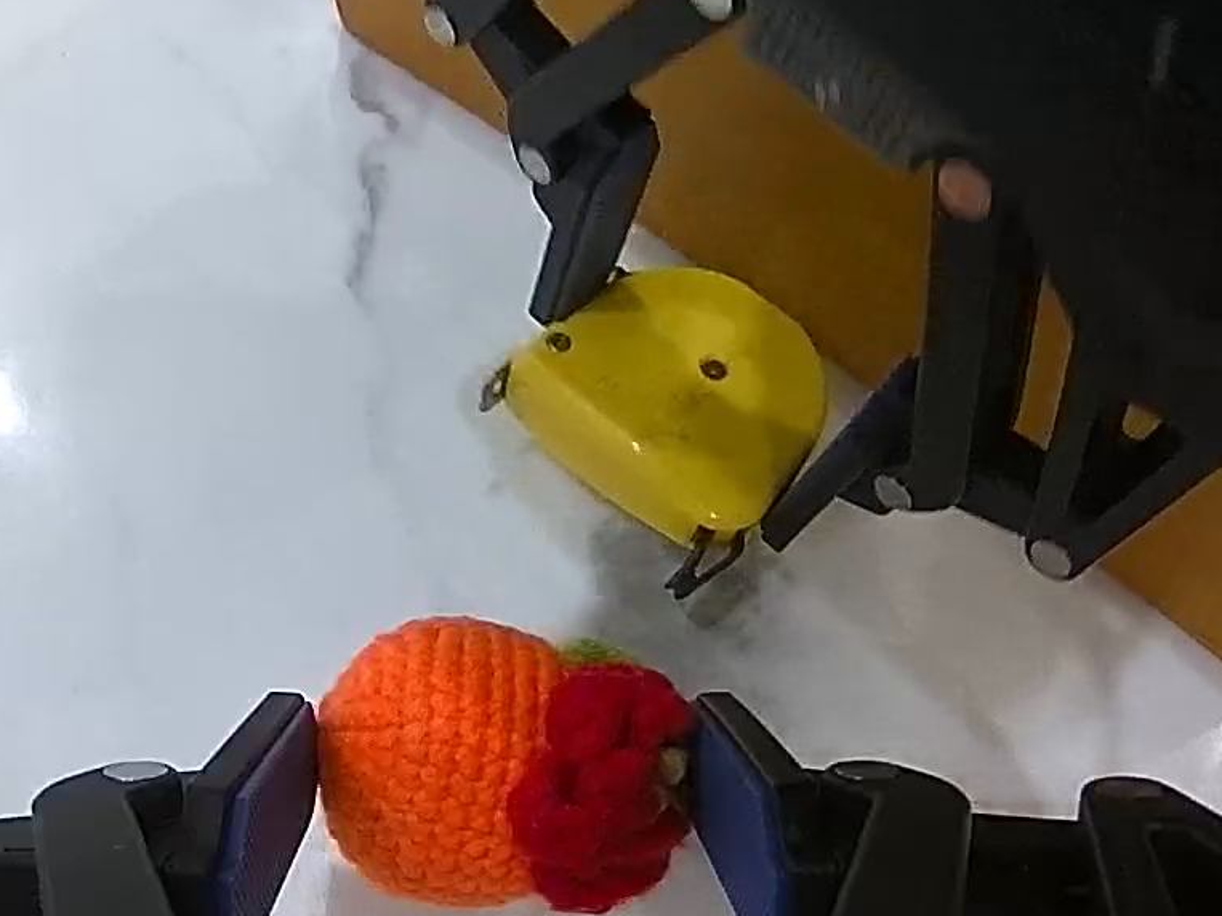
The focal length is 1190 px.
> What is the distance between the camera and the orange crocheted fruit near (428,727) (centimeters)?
13.5 cm
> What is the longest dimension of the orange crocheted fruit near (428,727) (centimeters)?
3.5 cm
